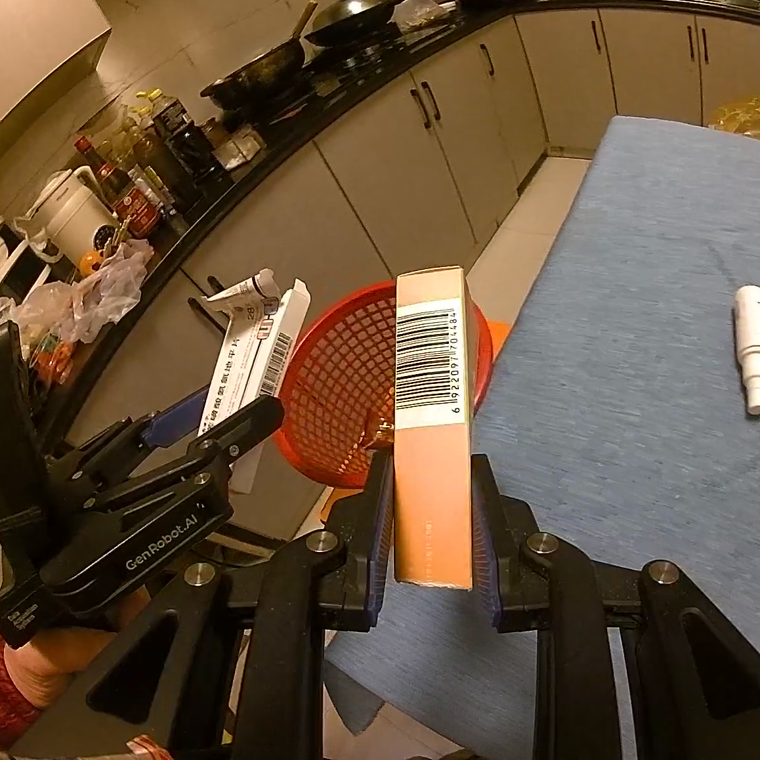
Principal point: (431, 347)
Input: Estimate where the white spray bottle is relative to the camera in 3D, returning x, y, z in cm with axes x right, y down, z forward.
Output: (22.6, -0.9, 20.7)
